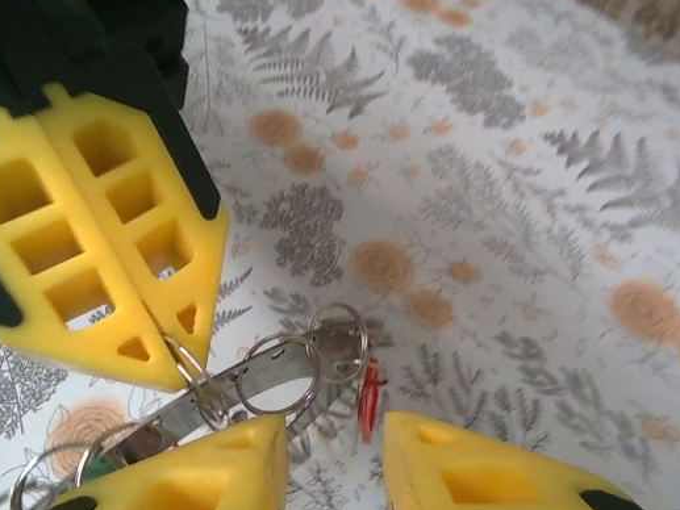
[request] remaining end effector advance to the red tag?
[reply] 0.133 meters.
[request] What's the horizontal offset of the red tag from the tool tip in this view?
[reply] Right: 0.019 meters.
